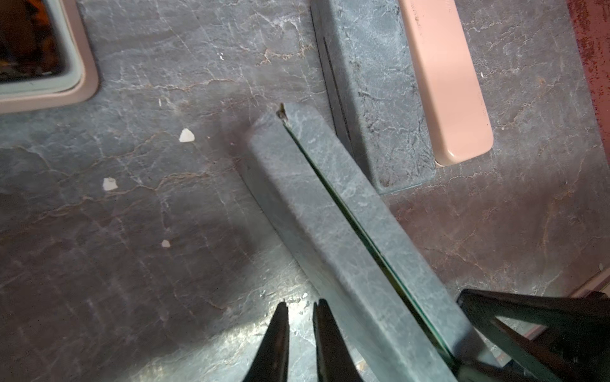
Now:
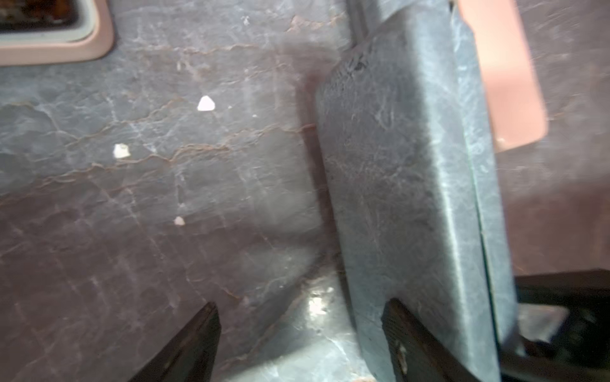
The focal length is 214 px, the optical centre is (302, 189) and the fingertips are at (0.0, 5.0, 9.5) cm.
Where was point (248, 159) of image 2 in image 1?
[227, 183]
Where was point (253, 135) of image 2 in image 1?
[231, 161]
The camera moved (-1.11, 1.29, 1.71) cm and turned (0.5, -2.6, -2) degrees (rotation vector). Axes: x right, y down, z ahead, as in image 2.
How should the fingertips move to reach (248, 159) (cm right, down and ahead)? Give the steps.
Same point in image 1: (227, 183)
Lens distortion: small
Corrected for the turn = (227, 183) rotated by (-0.5, 2.6, 2) degrees = (238, 183)
Disparity in y = 183 - 159 = 24 px
Pixels from centre = 183 - 189 = -6 px
Depth = (focal length × move down - pixels from centre × move ahead) / disparity = (214 × 1.29 - (-6) × 1.71) / 24 = (276.06 - (-10.26)) / 24 = 286.32 / 24 = 11.9 cm
Right of the camera = (x - centre x) × depth / focal length = (248 - 302) × 11.9 / 214 = -3.0 cm
Down from the camera = (y - centre y) × depth / focal length = (159 - 189) × 11.9 / 214 = -1.7 cm
From the fingertips = (right, down, depth) - fingertips = (-3.0, -1.7, 11.9) - (0.0, 5.0, 9.5) = (-3.0, -6.7, 2.4) cm
Between the fingers? no
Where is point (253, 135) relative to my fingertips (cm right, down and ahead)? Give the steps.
Same point in image 1: (231, 161)
Lens distortion: small
Corrected for the turn = (231, 161) rotated by (-0.5, 2.6, 2) degrees = (243, 161)
Disparity in y = 161 - 135 = 26 px
Pixels from centre = 161 - 189 = -28 px
Depth = (focal length × move down - pixels from centre × move ahead) / disparity = (214 × 1.29 - (-28) × 1.71) / 26 = (276.06 - (-47.88)) / 26 = 323.94 / 26 = 12.5 cm
Right of the camera ≈ -2.9 cm
Down from the camera ≈ -2.9 cm
From the fingertips = (right, down, depth) - fingertips = (-2.9, -2.9, 12.5) - (0.0, 5.0, 9.5) = (-2.9, -7.9, 3.0) cm
Between the fingers? no
